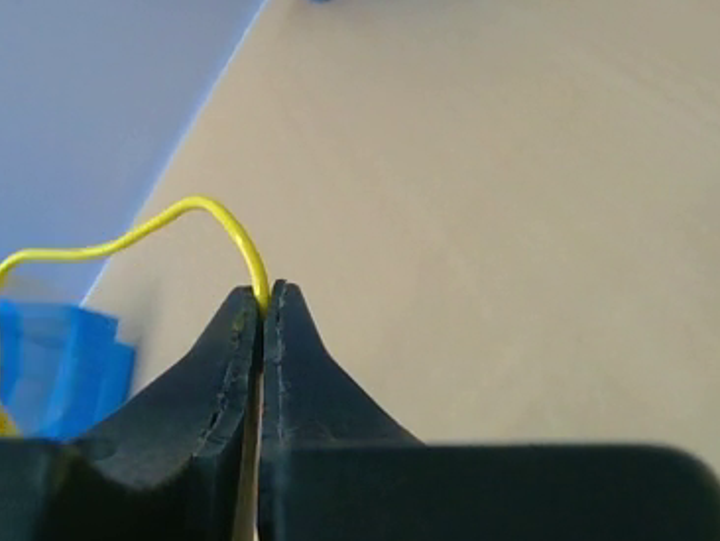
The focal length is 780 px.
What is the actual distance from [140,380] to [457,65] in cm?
32.7

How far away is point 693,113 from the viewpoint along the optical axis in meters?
0.263

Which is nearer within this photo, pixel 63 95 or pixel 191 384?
pixel 191 384

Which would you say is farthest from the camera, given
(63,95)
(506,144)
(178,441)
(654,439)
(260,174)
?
(63,95)

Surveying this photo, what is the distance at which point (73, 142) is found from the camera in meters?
0.633

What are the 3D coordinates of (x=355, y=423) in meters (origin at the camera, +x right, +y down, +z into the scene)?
(-0.001, 0.016, 0.085)

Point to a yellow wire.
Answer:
(115,244)

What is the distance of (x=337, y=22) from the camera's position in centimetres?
49.3

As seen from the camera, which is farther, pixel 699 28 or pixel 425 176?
pixel 425 176

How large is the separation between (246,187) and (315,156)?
82 millimetres

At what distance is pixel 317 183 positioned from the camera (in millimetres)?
447

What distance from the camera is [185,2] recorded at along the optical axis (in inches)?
23.18

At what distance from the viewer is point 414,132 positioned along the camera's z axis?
0.388 m

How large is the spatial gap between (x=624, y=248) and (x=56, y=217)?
541mm

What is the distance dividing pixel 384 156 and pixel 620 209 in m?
0.151

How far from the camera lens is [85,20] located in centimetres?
57.3

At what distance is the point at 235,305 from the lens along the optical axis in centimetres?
13.1

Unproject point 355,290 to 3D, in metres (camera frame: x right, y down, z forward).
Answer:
(-0.003, 0.009, 0.384)
